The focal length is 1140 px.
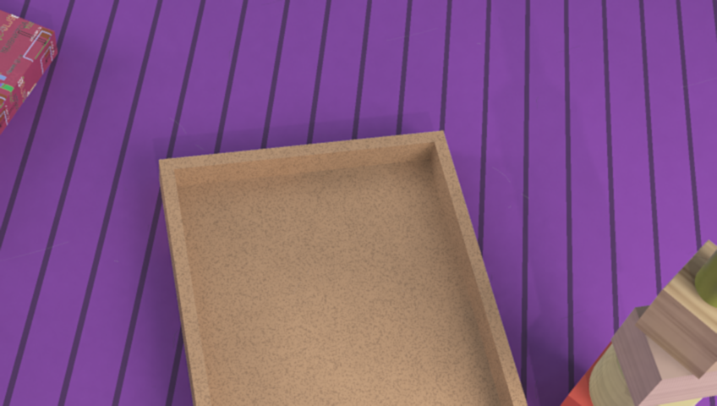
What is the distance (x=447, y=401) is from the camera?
0.596 meters

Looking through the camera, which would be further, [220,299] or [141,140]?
[141,140]

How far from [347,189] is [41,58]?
0.639 ft

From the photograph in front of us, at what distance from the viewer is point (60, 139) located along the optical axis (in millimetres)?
653

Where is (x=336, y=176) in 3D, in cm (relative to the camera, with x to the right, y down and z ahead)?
(-1.3, -1.6, 66.1)

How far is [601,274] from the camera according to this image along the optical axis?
65.4 centimetres

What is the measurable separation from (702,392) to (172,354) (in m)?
0.264

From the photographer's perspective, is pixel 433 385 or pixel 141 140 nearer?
pixel 433 385

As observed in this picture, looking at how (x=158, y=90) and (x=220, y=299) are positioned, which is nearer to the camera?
(x=220, y=299)

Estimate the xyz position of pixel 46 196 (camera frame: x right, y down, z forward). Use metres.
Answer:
(-0.173, -0.004, 0.632)

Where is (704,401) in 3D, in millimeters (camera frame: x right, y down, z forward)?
(189, 108, 620)

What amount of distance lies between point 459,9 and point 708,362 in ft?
1.116

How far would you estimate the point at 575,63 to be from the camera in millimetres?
737

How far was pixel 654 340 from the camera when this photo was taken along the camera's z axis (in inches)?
19.62

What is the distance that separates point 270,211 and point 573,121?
204mm

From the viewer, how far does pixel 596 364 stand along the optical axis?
568 millimetres

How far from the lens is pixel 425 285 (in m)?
0.631

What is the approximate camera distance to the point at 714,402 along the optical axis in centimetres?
62.0

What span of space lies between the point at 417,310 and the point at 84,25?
0.894 feet

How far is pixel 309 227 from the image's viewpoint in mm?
640

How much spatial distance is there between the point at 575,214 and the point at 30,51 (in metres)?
0.332
